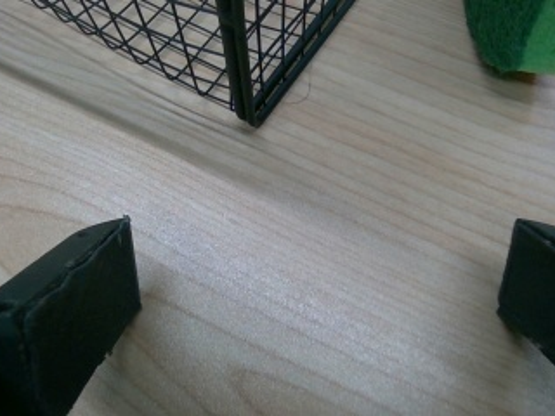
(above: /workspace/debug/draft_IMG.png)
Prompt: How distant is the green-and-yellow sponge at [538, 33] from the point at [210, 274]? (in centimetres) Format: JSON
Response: {"answer_cm": 11.5}

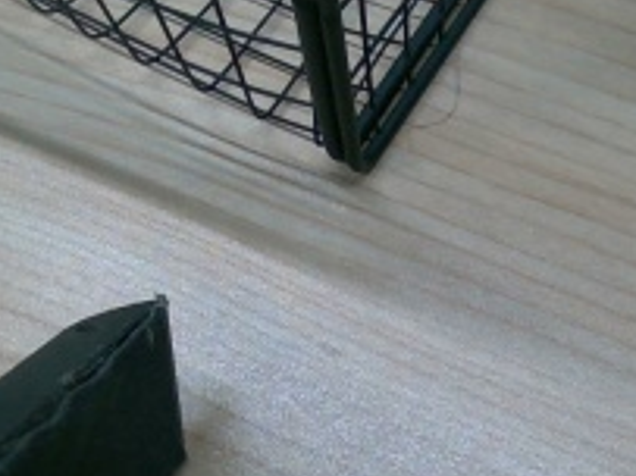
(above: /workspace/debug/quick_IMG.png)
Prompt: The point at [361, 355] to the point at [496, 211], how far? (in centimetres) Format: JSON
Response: {"answer_cm": 3.4}

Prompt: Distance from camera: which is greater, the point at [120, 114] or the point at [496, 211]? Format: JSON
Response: {"answer": "point at [120, 114]"}

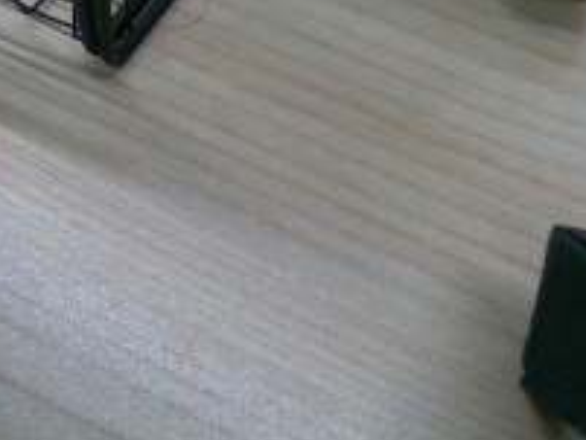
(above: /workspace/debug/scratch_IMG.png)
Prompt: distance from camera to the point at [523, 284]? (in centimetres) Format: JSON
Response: {"answer_cm": 11.0}

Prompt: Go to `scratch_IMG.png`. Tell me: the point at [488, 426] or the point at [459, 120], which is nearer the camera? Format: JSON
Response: {"answer": "point at [488, 426]"}

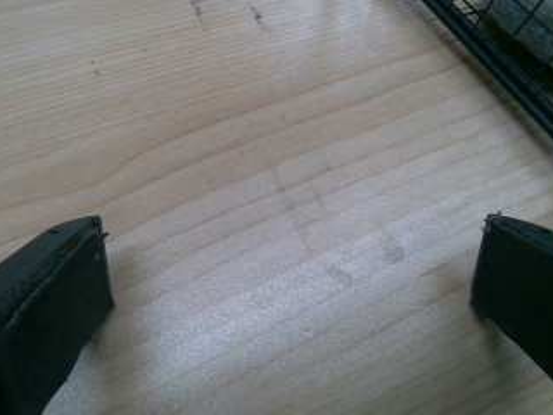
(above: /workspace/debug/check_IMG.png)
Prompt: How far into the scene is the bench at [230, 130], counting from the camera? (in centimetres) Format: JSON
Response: {"answer_cm": 12.2}

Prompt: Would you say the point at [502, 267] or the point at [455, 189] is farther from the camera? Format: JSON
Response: {"answer": "point at [455, 189]"}

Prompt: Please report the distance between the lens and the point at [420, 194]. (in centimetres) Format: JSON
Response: {"answer_cm": 11.5}

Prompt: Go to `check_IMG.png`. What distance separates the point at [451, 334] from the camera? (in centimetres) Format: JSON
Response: {"answer_cm": 9.7}

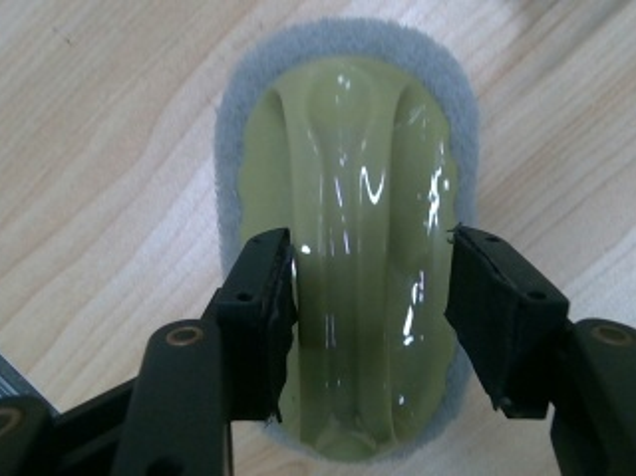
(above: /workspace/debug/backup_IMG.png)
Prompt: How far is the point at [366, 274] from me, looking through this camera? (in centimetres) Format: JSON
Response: {"answer_cm": 9.5}

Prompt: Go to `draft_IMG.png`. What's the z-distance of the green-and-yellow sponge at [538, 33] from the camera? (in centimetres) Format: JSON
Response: {"answer_cm": 10.6}

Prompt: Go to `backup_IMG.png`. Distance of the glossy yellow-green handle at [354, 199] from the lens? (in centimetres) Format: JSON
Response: {"answer_cm": 9.4}

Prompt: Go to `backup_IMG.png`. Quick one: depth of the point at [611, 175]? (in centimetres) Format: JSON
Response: {"answer_cm": 13.9}

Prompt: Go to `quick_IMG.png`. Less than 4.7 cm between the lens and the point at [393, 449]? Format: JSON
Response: {"answer": false}

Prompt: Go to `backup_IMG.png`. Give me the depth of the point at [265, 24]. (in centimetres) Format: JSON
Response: {"answer_cm": 14.6}

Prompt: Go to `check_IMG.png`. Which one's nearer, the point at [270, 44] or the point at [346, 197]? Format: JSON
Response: {"answer": "point at [346, 197]"}

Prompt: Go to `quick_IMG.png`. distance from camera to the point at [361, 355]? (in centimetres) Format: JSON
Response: {"answer_cm": 10.3}

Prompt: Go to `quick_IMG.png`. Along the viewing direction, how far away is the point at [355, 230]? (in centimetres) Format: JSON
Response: {"answer_cm": 11.5}

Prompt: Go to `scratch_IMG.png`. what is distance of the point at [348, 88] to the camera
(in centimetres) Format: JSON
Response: {"answer_cm": 12.2}

